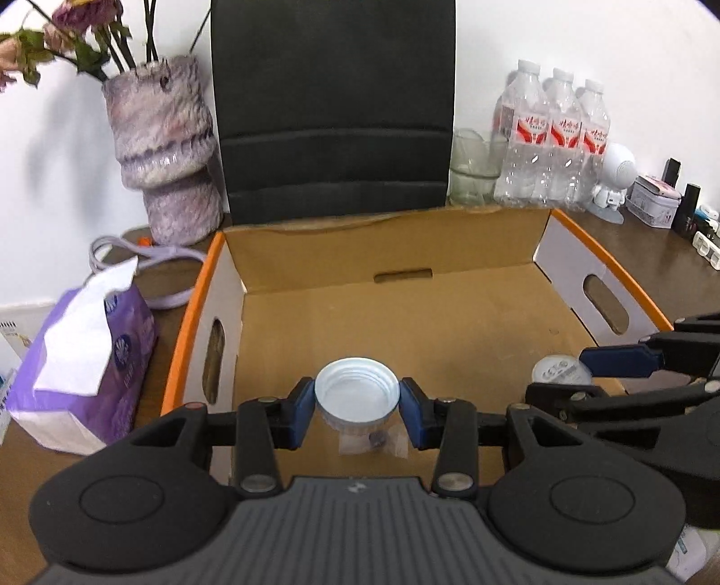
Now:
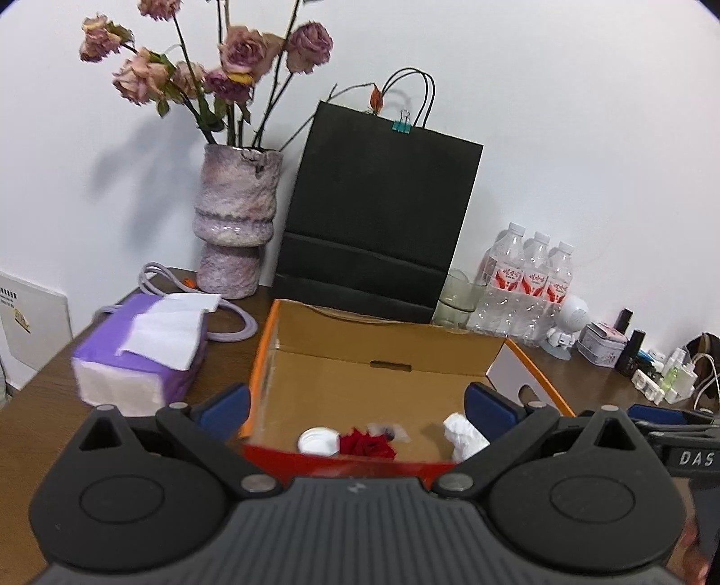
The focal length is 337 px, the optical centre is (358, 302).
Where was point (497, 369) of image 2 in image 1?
[547, 253]
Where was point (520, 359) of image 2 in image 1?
[576, 235]
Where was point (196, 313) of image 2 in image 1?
[102, 301]
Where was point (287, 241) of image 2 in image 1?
[226, 151]
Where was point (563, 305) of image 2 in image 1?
[605, 156]
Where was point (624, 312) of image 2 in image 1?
[671, 162]
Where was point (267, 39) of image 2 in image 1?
out of view
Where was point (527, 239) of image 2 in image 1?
[544, 78]
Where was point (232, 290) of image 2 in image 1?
[190, 232]
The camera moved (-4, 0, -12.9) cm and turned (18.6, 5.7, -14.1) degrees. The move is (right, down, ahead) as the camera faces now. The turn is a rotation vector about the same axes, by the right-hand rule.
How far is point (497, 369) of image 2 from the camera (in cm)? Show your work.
Same point in image 1: (547, 253)
Lens distortion: too large to triangulate
Depth ≈ 45.4 cm
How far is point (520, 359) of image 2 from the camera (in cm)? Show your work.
Same point in image 1: (576, 235)
Lens distortion: too large to triangulate
Depth ≈ 41.2 cm
